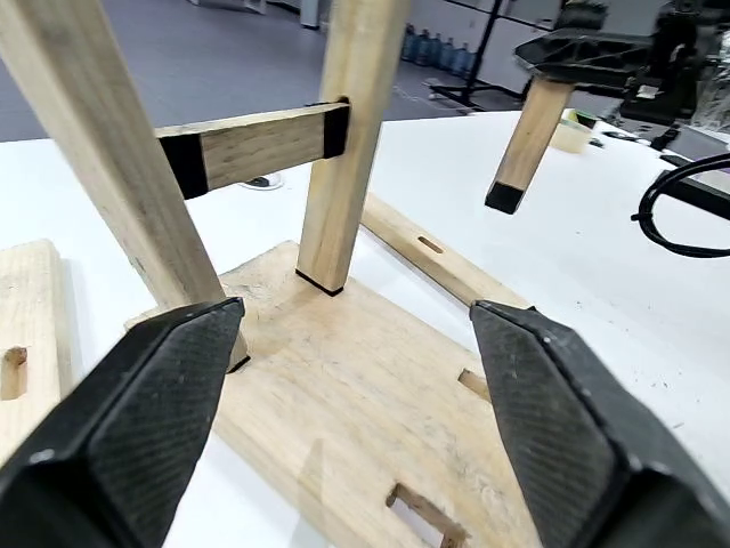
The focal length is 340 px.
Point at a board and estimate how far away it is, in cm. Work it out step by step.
Position in the image: (376, 400)
Opposite edges: (311, 522), (432, 329)
Span in the image = √((432 - 311)² + (522 - 329)²) = 228 px
Actual span ≈ 14.0 cm
Distance from the camera = focal length × actual span / span in the image = 340 × 14.0 / 228 = 20.9 cm
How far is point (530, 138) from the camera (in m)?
0.242
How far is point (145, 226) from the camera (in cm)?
11.9
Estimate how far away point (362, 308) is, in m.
0.250
